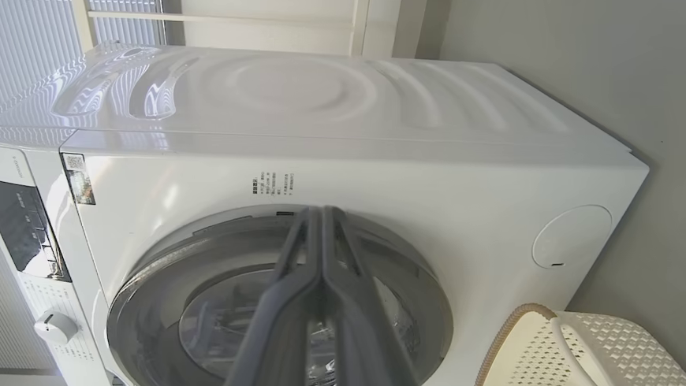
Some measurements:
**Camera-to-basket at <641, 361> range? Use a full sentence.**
From the lens, the basket at <641, 361> is about 38.9 centimetres away.

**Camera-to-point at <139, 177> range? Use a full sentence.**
From the lens, the point at <139, 177> is about 36.2 centimetres away.

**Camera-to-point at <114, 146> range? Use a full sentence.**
From the lens, the point at <114, 146> is about 35.6 centimetres away.

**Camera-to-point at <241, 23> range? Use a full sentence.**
From the lens, the point at <241, 23> is about 102.6 centimetres away.

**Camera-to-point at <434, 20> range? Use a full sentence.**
From the lens, the point at <434, 20> is about 94.4 centimetres away.

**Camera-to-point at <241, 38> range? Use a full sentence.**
From the lens, the point at <241, 38> is about 104.9 centimetres away.

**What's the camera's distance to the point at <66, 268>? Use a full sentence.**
In this image, the depth of the point at <66, 268> is roughly 41.9 centimetres.

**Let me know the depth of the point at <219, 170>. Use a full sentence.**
From the look of it, the point at <219, 170> is 36.5 centimetres from the camera.

